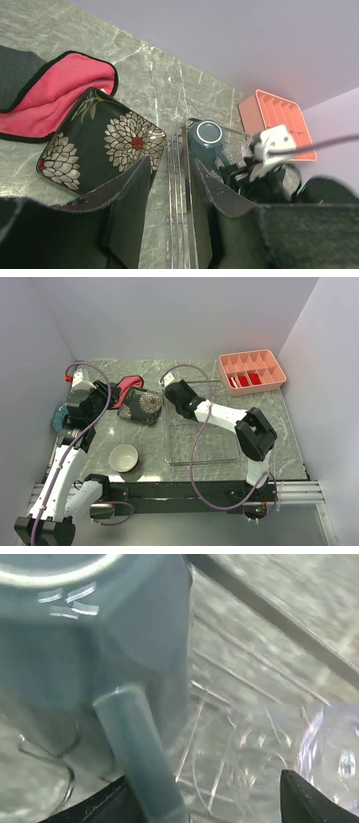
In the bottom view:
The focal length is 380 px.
[request] How far do the fingertips need to slide left or right to match up with the grey-blue mug @ (53, 616) in centimetres? Use a full sentence.
[reply] For the fingers to line up with the grey-blue mug @ (53, 616), the hand should shift 3.4 centimeters to the left.
[request] How far does the dish rack @ (324, 695) sit to either side of the jaws in centimetres? Use a full sentence.
[reply] Taken left-right from the claw, the dish rack @ (324, 695) is located 9.5 centimeters to the right.
[request] How far ahead of the fingertips is the dish rack @ (324, 695), measured along the gripper's pointing direction in centimetres? Use a full sentence.
[reply] Along the gripper's pointing direction, the dish rack @ (324, 695) lies ahead of the fingertips by 16.9 centimeters.
